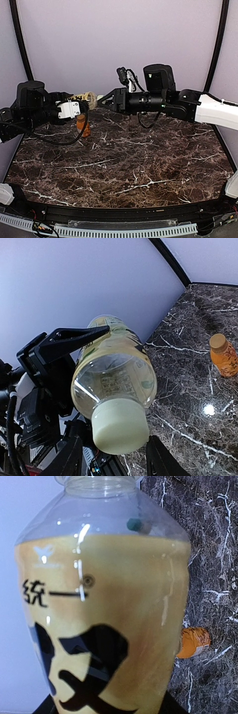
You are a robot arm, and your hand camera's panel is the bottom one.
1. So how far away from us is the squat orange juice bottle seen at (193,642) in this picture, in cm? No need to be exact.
31 cm
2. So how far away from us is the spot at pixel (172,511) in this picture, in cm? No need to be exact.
48 cm
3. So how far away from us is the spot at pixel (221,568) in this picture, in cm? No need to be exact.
33 cm
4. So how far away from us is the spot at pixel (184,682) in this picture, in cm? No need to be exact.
38 cm
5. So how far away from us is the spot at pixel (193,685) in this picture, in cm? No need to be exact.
36 cm
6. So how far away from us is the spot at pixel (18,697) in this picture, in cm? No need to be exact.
46 cm
